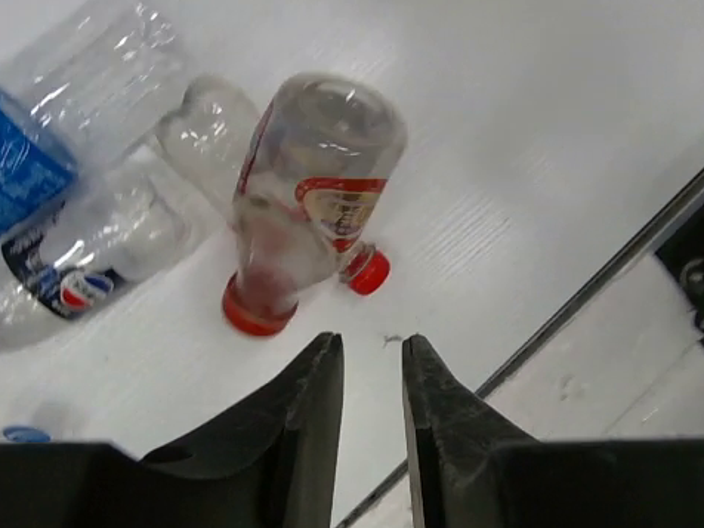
does the camera sit more than 5.8 centimetres from point x=290, y=505
Yes or no? Answer: yes
Point x=549, y=420 is how far from the camera? Reply in plain English. Answer: The distance between the lens and point x=549, y=420 is 41.3 centimetres.
Compare the depth of point x=170, y=21 and point x=530, y=343; which is closer to the camera? Reply in plain English. Answer: Of the two, point x=170, y=21 and point x=530, y=343, the one nearest the camera is point x=170, y=21.
Estimate the distance from the camera to point x=650, y=203. Reply in plain English. Answer: Point x=650, y=203 sits 41.2 centimetres from the camera.
Report the depth value at point x=632, y=144. Reply in plain English. Answer: Point x=632, y=144 appears at a camera distance of 40.5 centimetres.
For this image, determine the depth of point x=24, y=241. Reply in plain English. Answer: The estimated depth of point x=24, y=241 from the camera is 31.0 centimetres.
